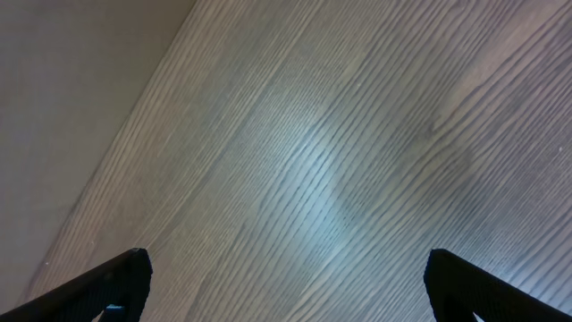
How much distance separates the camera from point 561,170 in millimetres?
313

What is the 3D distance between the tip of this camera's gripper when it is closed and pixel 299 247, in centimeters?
30.4

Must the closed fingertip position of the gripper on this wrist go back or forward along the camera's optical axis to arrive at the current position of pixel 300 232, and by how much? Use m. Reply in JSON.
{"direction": "forward", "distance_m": 0.291}

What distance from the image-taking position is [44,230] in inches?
18.13

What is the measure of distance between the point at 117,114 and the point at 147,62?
9.2 cm

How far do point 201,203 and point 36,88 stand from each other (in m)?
0.236

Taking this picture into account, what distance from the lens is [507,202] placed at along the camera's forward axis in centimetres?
32.6

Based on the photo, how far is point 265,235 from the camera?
15.68 inches

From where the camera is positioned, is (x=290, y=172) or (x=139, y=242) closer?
(x=290, y=172)

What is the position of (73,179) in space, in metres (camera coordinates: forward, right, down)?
(0.445, -0.325, 0.030)

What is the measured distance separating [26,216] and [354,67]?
0.506 metres

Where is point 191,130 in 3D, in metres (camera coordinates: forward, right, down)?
(0.427, -0.135, -0.044)

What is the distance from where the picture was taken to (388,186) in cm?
35.9

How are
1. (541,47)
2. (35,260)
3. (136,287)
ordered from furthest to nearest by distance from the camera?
1. (35,260)
2. (541,47)
3. (136,287)

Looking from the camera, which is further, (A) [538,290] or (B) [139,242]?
(B) [139,242]

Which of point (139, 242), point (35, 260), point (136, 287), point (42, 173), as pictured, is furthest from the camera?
point (35, 260)

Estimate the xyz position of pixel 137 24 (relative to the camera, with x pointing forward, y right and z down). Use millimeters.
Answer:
(374, -190, -176)

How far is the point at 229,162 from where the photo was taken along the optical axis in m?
0.412

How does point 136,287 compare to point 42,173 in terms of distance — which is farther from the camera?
point 42,173

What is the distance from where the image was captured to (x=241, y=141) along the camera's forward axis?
0.407 m

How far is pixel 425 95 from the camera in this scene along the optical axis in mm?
348

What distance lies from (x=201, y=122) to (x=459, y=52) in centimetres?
34.6

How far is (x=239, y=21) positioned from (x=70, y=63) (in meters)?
0.218

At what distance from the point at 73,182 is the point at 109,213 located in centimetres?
7.2

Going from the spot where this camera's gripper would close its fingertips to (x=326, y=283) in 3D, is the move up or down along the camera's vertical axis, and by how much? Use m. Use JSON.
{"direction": "down", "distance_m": 0.126}

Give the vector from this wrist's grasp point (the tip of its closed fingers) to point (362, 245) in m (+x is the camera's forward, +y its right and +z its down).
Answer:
(0.271, 0.100, 0.073)

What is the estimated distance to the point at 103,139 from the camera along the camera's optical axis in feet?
1.460
